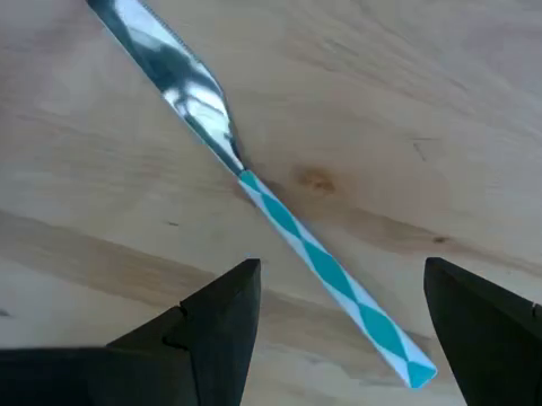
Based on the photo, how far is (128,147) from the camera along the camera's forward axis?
0.148 m

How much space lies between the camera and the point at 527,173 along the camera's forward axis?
12.8cm

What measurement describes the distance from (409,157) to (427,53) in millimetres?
36

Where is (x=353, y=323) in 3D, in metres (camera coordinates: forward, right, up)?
(0.158, 0.037, -0.053)

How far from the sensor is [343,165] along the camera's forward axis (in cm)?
13.7

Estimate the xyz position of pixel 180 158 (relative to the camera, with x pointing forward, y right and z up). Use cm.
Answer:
(14.6, -3.5, 1.7)

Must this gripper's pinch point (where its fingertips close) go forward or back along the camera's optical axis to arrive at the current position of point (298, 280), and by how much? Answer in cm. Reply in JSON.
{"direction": "forward", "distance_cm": 4.7}

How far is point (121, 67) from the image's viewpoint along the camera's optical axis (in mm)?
138

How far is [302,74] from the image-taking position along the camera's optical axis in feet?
0.426

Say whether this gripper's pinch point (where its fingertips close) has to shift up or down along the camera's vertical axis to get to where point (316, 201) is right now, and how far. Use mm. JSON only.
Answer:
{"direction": "up", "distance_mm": 21}

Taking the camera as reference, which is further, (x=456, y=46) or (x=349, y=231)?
(x=349, y=231)

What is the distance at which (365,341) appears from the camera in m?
0.159

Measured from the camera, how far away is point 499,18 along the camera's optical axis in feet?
0.376

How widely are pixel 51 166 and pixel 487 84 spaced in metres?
0.169

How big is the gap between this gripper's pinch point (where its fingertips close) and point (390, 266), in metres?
0.049

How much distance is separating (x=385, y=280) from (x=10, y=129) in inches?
6.35

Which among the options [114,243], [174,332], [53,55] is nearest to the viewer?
[174,332]

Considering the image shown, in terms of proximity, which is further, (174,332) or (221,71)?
(221,71)

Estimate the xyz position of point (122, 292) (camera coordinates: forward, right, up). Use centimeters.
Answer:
(16.9, -6.6, -4.0)

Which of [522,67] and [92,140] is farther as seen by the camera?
[92,140]

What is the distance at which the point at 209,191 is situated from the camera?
14.8cm

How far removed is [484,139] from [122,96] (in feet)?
0.443

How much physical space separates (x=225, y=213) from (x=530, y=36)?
12.7 centimetres

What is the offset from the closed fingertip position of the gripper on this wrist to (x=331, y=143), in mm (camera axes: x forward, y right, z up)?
(28, 2, 42)

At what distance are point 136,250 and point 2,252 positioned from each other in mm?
61

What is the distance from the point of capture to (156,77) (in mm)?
137

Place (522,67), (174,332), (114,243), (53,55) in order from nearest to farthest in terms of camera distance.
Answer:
1. (174,332)
2. (522,67)
3. (53,55)
4. (114,243)
